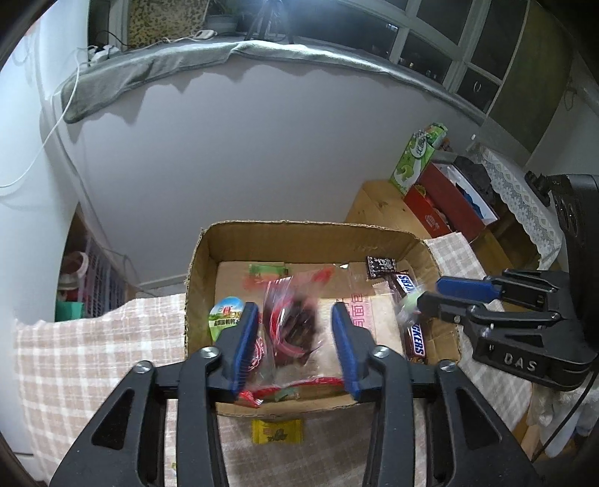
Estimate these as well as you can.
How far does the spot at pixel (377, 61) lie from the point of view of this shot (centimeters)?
Approximately 65.7 centimeters.
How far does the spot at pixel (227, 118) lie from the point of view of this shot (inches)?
Around 18.3 inches.
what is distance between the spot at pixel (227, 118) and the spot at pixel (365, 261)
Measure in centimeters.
Somewhere around 44.6 centimeters.
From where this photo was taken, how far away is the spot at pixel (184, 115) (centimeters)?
Its depth is about 41.2 centimeters.
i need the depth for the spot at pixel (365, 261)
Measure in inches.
Roughly 11.2 inches from the viewpoint.
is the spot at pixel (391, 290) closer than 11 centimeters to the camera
no
